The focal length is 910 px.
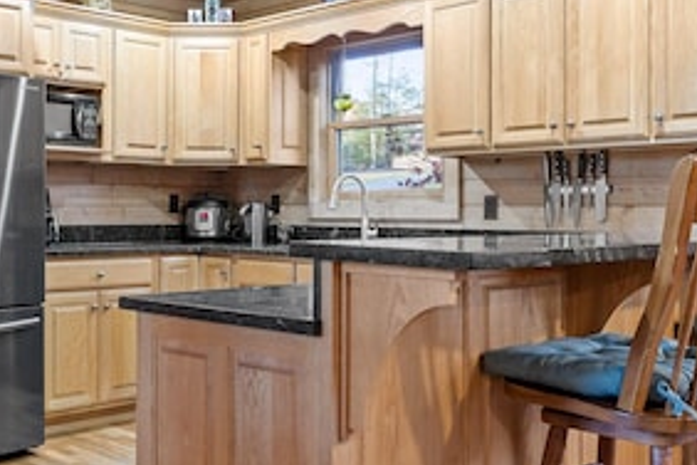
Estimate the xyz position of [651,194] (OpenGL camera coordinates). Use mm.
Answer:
(1241, 159, -3834)

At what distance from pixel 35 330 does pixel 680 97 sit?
2826mm

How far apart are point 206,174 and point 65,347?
5.67 ft

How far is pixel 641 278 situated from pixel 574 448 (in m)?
0.47

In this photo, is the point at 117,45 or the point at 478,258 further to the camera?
the point at 117,45

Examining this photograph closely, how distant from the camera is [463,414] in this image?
1.89m

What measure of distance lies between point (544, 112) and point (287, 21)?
1.70 meters

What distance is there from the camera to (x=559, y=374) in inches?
69.5

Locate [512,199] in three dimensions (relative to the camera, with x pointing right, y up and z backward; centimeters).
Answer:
(76, 16, -429)

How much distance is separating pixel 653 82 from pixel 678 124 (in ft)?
0.62

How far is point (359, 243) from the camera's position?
1659mm

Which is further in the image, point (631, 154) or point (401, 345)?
point (631, 154)

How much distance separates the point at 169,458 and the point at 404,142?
312 centimetres

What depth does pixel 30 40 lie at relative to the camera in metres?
4.22

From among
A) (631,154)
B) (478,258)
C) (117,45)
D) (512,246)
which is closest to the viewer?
(478,258)

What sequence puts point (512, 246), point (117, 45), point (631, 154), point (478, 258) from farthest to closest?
point (117, 45) → point (631, 154) → point (512, 246) → point (478, 258)

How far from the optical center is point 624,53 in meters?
3.58

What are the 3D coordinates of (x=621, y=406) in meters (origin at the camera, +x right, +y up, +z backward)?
(0.49, -0.32, -1.69)

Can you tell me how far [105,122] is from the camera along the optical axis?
190 inches

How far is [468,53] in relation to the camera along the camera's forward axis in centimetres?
406

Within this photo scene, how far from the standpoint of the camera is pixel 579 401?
1.75 meters

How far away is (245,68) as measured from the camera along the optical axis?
201 inches

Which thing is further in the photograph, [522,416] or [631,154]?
[631,154]
